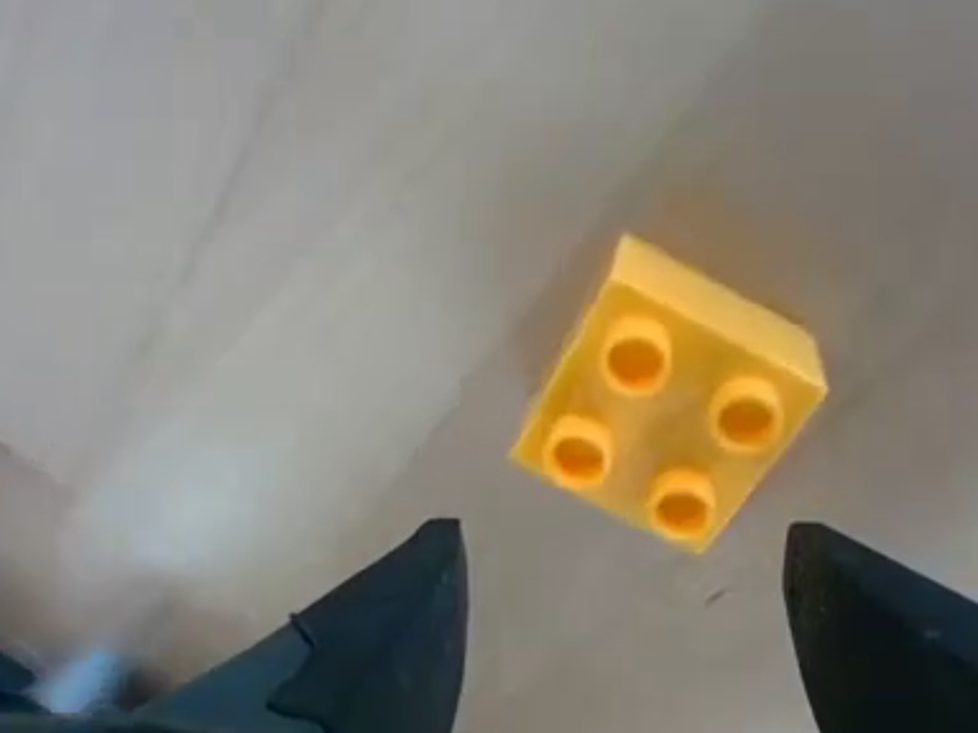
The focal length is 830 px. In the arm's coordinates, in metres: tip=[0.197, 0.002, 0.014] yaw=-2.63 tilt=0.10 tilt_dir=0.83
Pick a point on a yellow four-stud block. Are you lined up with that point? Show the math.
Yellow four-stud block: pixel (670, 430)
Where the gripper would land: (626, 529)
Offset right in the picture ≈ 0.006 m
Offset up in the picture ≈ 0.016 m
Picture right, in the arm's axes = (cos(yaw), sin(yaw)) = (cos(-2.63), sin(-2.63)) = (-0.872, -0.490)
Picture up, in the arm's axes = (-sin(yaw), cos(yaw)) = (0.490, -0.872)
Move = offset right · picture right + offset up · picture up = 0.006 · (-0.872, -0.490) + 0.016 · (0.490, -0.872) = (0.003, -0.017) m
Target = tip + move = (0.197, 0.002) + (0.003, -0.017) = (0.200, -0.015) m
Distance to move = √(0.003² + (-0.017)²) = 0.017 m
Lined up (within 0.02 m)? 0.017 < 0.02, so yes
